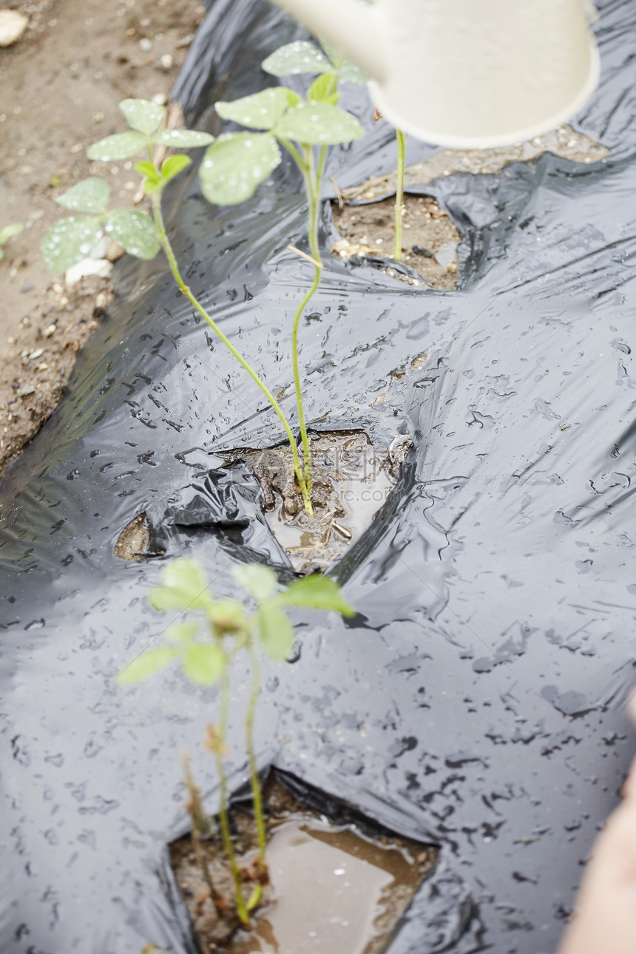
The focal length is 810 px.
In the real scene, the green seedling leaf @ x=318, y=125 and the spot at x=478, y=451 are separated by 24.4 cm, point to point.
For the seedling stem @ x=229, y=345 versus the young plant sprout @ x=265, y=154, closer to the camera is the young plant sprout.
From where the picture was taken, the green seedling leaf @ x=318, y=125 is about 35.3 cm away.
